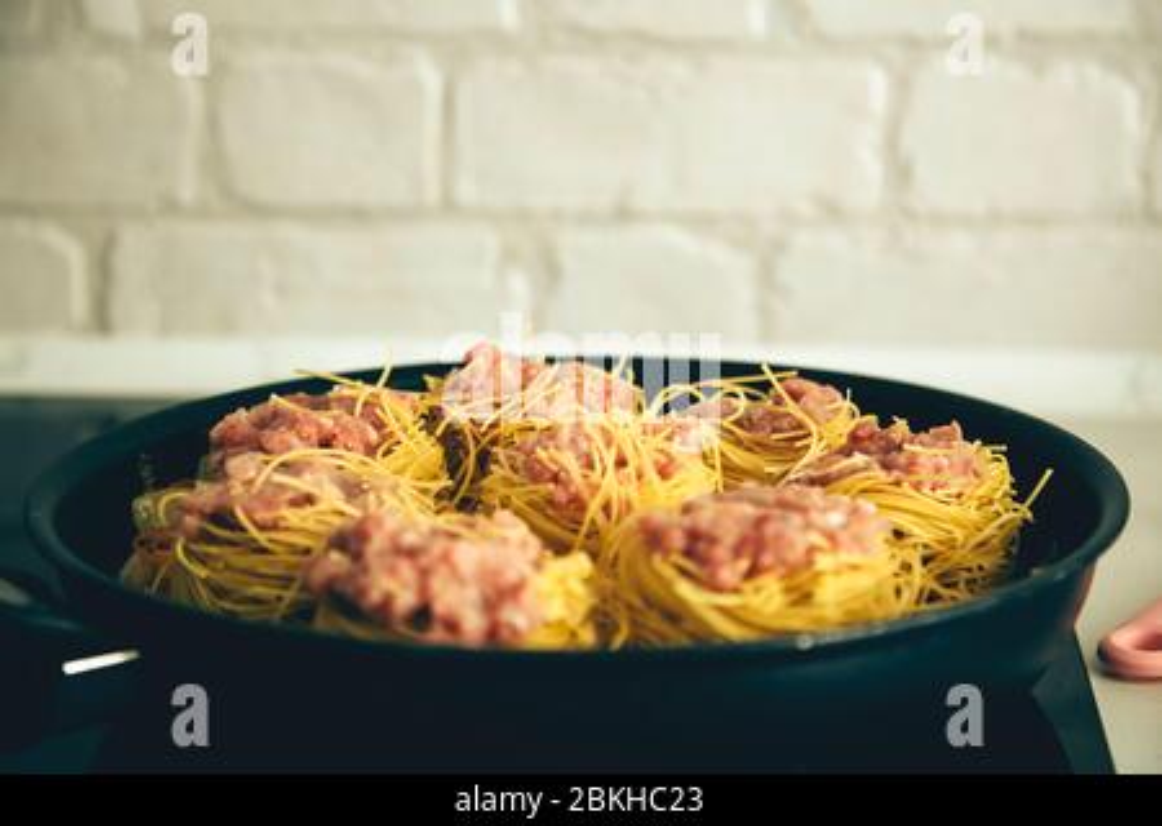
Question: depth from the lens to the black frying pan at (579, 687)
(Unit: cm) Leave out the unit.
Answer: 66.4

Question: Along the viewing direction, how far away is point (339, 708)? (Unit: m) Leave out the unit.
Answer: 0.678

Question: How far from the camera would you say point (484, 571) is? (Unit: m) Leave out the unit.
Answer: 0.706

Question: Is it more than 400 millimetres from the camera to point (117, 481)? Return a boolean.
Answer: True

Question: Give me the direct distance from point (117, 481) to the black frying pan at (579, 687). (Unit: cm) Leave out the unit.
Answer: 24.0

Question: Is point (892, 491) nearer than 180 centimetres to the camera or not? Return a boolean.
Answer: True

